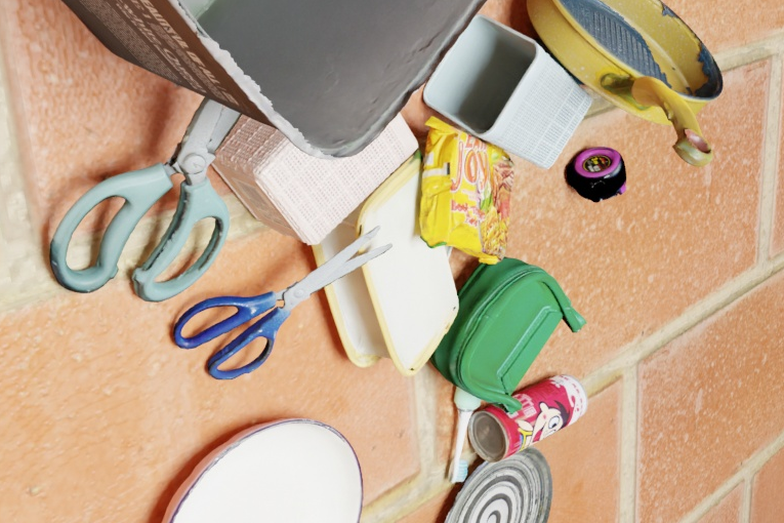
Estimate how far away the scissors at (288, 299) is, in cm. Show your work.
Edges: (172, 339), (390, 246)
Actual size across the view ~ 17.4 cm
Apparent size = sqrt((390 - 172)**2 + (339 - 246)**2) = 237 px
Focal length ~ 940 px
Distance from the camera = focal length * actual size / apparent size = 940 * 17.4 / 237 = 69.0 cm
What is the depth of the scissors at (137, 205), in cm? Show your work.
Edges: (50, 262), (239, 113)
Actual size across the view ~ 15.3 cm
Apparent size = sqrt((239 - 50)**2 + (262 - 113)**2) = 241 px
Distance from the camera = focal length * actual size / apparent size = 940 * 15.3 / 241 = 59.7 cm
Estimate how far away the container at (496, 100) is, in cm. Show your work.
Edges: (446, 52), (572, 134)
Actual size across the view ~ 13.0 cm
Apparent size = sqrt((572 - 446)**2 + (134 - 52)**2) = 150 px
Distance from the camera = focal length * actual size / apparent size = 940 * 13.0 / 150 = 81.5 cm
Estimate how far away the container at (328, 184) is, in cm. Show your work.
Edges: (217, 149), (417, 148)
Actual size across the view ~ 14.4 cm
Apparent size = sqrt((417 - 217)**2 + (149 - 148)**2) = 200 px
Distance from the camera = focal length * actual size / apparent size = 940 * 14.4 / 200 = 67.7 cm
